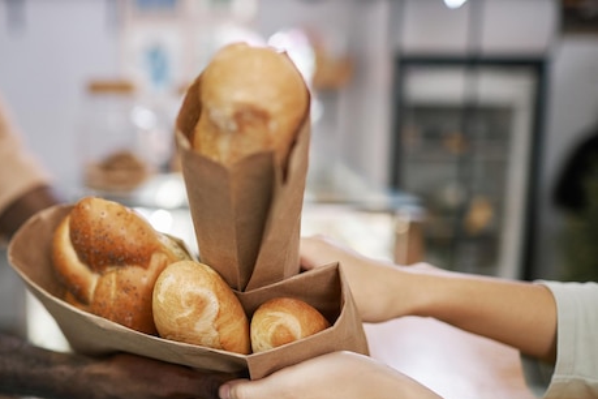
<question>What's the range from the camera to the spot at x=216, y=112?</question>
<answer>79.0 cm</answer>
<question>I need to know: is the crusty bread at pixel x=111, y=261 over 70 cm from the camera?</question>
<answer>yes</answer>
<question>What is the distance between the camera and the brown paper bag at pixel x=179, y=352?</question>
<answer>87.4 cm</answer>
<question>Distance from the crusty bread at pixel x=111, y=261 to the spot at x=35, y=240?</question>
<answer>9.9 cm</answer>
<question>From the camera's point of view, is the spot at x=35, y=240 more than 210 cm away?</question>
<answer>no</answer>
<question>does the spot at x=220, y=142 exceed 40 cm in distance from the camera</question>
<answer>yes</answer>
